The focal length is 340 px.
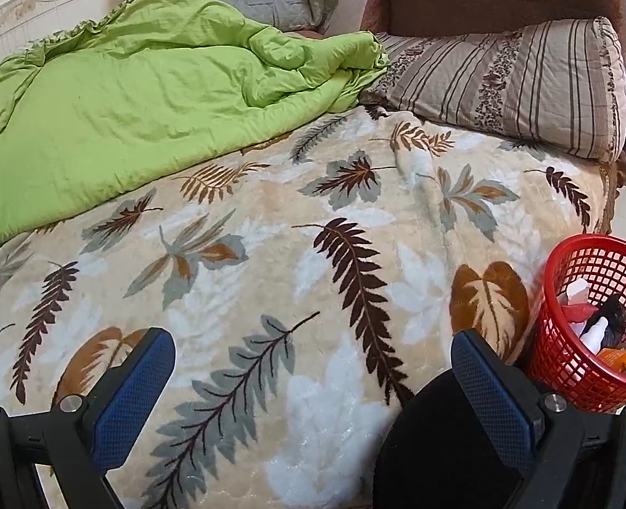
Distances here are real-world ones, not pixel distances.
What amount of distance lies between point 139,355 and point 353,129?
603 mm

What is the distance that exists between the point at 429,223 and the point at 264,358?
0.233 meters

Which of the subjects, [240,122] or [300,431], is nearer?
[300,431]

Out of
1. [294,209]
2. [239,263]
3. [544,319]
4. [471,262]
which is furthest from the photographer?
[294,209]

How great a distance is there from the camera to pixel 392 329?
268mm

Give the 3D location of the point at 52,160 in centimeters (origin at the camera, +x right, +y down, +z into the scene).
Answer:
(-50.7, -17.4, 48.7)

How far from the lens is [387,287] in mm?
299

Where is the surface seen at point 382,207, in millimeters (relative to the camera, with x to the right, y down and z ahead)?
(86, -57, 404)

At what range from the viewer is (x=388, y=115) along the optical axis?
670 millimetres

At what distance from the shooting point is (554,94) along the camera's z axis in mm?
427

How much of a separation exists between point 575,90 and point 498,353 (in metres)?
0.484

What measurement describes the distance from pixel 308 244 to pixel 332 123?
1.344 feet

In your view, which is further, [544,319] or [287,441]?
[544,319]

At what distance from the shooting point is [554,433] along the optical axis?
0.054 metres

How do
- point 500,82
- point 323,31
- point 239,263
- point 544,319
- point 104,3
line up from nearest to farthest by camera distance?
point 544,319 → point 239,263 → point 500,82 → point 104,3 → point 323,31

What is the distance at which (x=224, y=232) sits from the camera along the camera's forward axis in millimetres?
405

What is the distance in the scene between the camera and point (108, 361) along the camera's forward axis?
0.263 m

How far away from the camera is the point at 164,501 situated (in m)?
0.170

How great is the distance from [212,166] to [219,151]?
3.6 cm

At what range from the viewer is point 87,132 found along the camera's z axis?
1.752ft

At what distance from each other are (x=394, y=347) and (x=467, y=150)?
0.400 m

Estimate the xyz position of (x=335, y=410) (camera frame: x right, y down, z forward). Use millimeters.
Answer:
(16, 113, 224)
